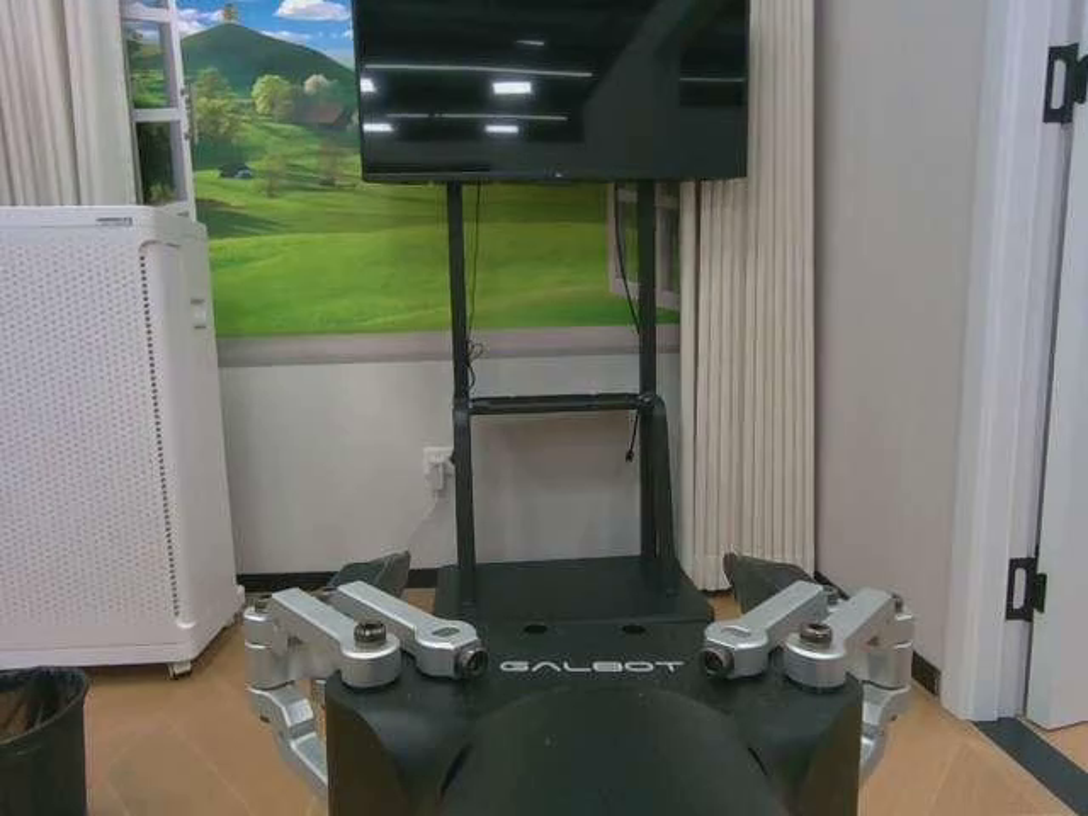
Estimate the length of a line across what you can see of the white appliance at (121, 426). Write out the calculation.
Actual size ≈ 100.3 cm
Edges: (121, 206), (121, 663)
Apparent size = 663 − 206 = 457 px
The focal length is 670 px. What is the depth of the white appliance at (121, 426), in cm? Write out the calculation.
Depth = focal length × actual size / apparent size = 670 × 100.3 / 457 = 147.0 cm
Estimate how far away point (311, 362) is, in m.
1.92
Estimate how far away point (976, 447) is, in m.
1.26
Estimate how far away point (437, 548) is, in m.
2.02
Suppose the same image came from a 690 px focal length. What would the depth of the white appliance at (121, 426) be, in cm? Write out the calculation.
Depth = focal length × actual size / apparent size = 690 × 100.3 / 457 = 151.4 cm
